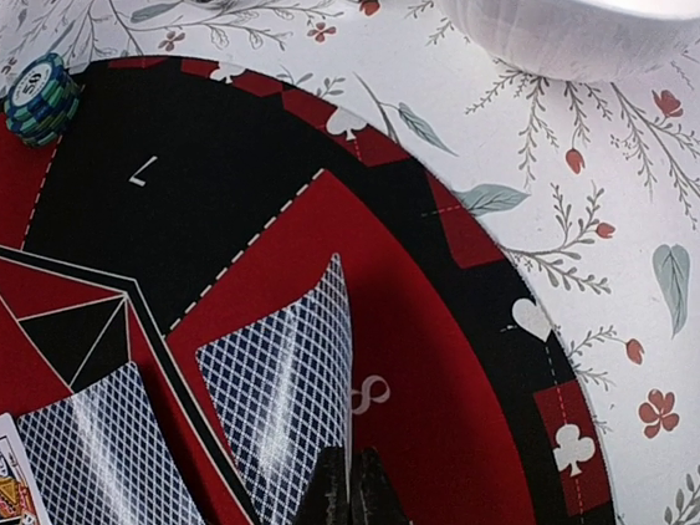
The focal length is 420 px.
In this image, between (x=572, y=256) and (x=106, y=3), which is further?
(x=106, y=3)

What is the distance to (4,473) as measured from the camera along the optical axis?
117 millimetres

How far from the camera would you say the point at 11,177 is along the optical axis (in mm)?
159

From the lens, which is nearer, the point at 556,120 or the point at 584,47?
the point at 584,47

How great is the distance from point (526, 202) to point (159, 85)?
0.513 feet

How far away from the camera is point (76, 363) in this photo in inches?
5.06

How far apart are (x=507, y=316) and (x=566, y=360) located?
0.023m

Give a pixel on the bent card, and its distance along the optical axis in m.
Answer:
(284, 403), 0.114 m

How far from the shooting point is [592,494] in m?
0.101

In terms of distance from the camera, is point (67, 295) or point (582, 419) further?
point (67, 295)

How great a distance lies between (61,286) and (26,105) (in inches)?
3.66

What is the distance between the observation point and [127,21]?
0.185 m

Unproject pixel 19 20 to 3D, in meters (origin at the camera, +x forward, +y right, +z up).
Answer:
(0.211, -0.247, 0.177)

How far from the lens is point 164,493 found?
4.27 inches

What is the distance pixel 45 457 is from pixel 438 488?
0.135 metres

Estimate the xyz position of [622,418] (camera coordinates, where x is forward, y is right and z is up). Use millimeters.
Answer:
(109, 85, -50)

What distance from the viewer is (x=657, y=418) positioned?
0.106m

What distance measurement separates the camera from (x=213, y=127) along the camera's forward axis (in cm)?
15.1
